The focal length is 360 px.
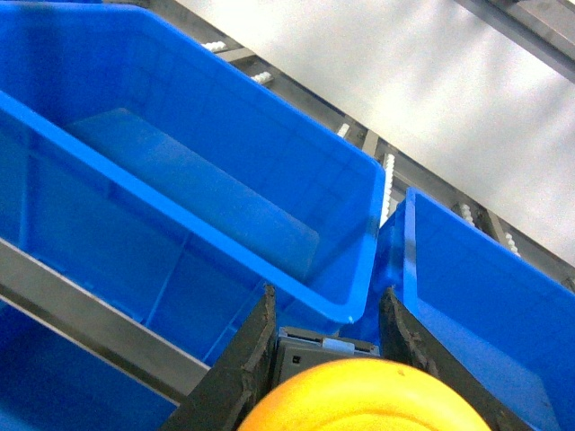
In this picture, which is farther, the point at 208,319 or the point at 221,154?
the point at 221,154

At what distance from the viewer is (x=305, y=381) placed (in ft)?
0.212

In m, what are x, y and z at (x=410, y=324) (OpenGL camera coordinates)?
(0.026, -0.023, -0.081)

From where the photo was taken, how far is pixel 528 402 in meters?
0.571

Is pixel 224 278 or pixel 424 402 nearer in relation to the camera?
pixel 424 402

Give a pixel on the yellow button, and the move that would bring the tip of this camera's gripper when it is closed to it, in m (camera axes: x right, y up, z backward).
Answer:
[359, 399], offset (0.002, -0.006, 0.041)

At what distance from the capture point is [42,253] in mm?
334

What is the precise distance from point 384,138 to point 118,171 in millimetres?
1009

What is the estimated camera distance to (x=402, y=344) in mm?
78

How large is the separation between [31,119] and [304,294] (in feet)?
0.741

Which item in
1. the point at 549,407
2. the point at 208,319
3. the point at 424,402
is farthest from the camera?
the point at 549,407

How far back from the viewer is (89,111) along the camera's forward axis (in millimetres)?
536

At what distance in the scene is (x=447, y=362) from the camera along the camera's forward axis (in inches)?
2.79

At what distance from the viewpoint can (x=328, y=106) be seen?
1144 millimetres

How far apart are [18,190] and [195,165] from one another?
0.300 m

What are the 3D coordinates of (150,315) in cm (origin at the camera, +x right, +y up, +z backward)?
(-13.2, -8.4, -33.1)

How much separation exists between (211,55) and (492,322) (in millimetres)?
620

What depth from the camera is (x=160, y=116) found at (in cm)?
57.1
